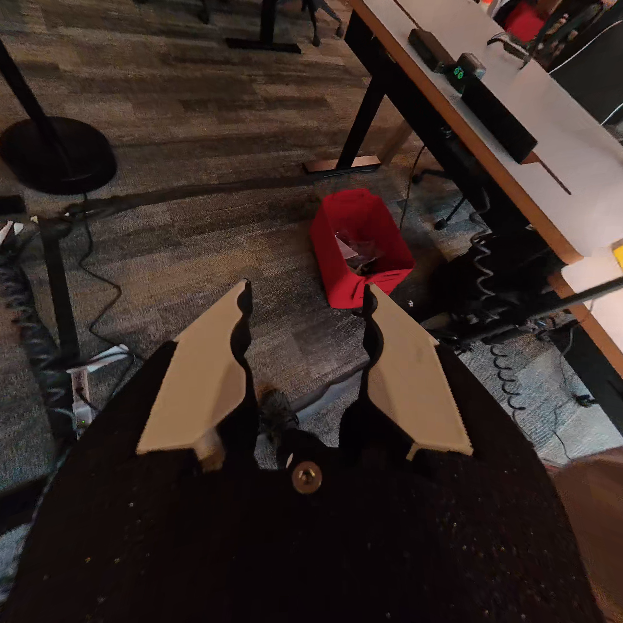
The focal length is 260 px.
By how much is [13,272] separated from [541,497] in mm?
1421

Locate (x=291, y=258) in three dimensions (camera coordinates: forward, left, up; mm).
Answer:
(1279, 99, 258)

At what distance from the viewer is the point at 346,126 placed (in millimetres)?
1854

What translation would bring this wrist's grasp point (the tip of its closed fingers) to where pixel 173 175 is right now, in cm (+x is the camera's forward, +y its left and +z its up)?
(113.0, 67.8, 65.2)

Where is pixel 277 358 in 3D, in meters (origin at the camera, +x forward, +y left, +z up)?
(1.070, 0.139, -0.191)

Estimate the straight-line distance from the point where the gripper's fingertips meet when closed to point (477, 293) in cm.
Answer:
129.8

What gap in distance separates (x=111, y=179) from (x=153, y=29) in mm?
1331

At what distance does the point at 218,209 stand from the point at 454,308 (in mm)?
1274

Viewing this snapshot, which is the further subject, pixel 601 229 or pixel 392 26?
pixel 392 26

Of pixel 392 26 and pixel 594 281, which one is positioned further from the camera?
pixel 392 26

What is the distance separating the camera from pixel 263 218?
1328 millimetres

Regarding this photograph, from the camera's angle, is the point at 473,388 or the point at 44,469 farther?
the point at 44,469

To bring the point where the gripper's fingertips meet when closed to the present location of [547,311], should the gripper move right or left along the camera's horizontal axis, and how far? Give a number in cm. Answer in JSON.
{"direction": "right", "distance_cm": 57.9}

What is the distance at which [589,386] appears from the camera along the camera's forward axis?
2.424 ft

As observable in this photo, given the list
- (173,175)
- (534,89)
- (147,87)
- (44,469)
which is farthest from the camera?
(147,87)

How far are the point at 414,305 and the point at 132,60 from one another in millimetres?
2138

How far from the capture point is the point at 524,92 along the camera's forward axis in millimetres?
883

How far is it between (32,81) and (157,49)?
2.403 feet

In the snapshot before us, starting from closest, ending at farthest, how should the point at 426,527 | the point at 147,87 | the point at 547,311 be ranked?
the point at 426,527 → the point at 547,311 → the point at 147,87

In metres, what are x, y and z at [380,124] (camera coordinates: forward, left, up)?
(1.994, -0.529, 1.430)

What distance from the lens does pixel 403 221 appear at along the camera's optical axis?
63.45 inches

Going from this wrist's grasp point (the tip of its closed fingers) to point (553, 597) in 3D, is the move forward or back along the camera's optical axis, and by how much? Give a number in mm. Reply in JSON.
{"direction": "back", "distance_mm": 113}

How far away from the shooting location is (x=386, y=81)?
0.88 metres

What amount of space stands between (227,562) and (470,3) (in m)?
1.92

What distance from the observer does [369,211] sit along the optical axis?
127.6cm

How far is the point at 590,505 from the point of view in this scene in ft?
0.58

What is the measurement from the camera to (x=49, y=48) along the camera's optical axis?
1.39 meters
